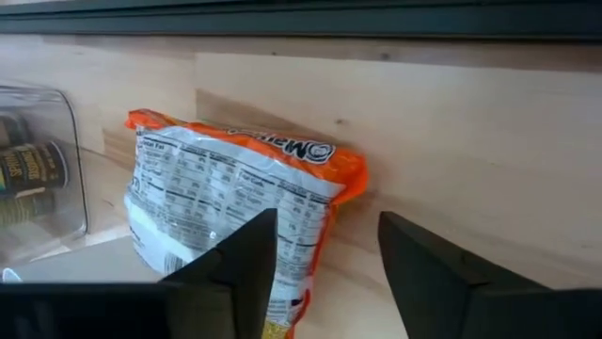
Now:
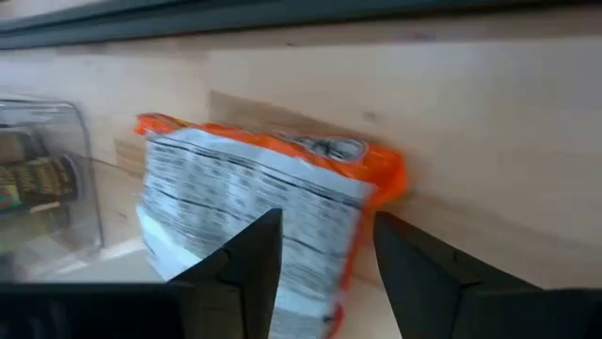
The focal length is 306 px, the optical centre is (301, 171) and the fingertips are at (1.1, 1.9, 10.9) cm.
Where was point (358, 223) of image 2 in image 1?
[325, 218]
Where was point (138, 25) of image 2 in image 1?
[130, 24]
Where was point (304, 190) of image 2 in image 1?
[278, 187]
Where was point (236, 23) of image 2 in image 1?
[229, 30]
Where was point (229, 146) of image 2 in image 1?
[213, 144]
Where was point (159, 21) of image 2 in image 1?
[150, 21]
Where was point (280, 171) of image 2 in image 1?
[258, 169]
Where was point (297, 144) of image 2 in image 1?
[275, 146]
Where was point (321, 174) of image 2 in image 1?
[294, 174]
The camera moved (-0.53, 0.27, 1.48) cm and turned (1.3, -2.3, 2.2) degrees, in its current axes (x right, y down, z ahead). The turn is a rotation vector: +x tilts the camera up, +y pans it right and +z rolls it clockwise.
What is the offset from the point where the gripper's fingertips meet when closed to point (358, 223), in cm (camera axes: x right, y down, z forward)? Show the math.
Same point in image 1: (325, 218)
Lens distortion: small
With the camera's turn undone = (325, 218) rotated by (-1.3, 2.3, -2.2) degrees = (339, 224)
Shift in x = 339 - 358 = -19 px
Pixels from centre = 339 - 301 = 38 px
Depth = (focal length · move right - pixels from centre · move ahead) / shift = (306 · (-0.53) - 38 · 1.48) / (-19) = (-162.18 - 56.24) / (-19) = -218.42 / (-19) = 11.5 cm
Right of the camera = (x - centre x) · depth / focal length = (358 - 301) · 11.5 / 306 = 2.1 cm
Down from the camera = (y - centre y) · depth / focal length = (223 - 171) · 11.5 / 306 = 2.0 cm
From the fingertips = (right, down, depth) - fingertips = (2.1, 2.0, 11.5) - (1.1, 1.9, 10.9) = (1.0, 0.1, 0.6) cm
Between the fingers? maybe
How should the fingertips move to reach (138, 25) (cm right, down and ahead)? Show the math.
Same point in image 1: (130, 24)
Lens distortion: small, but the point shifts too little to triangulate reliably
Depth ≈ 17.5 cm
Right of the camera = (x - centre x) · depth / focal length = (138 - 301) · 17.5 / 306 = -9.3 cm
Down from the camera = (y - centre y) · depth / focal length = (25 - 171) · 17.5 / 306 = -8.3 cm
From the fingertips = (right, down, depth) - fingertips = (-9.3, -8.3, 17.5) - (1.1, 1.9, 10.9) = (-10.4, -10.2, 6.6) cm
Between the fingers? no
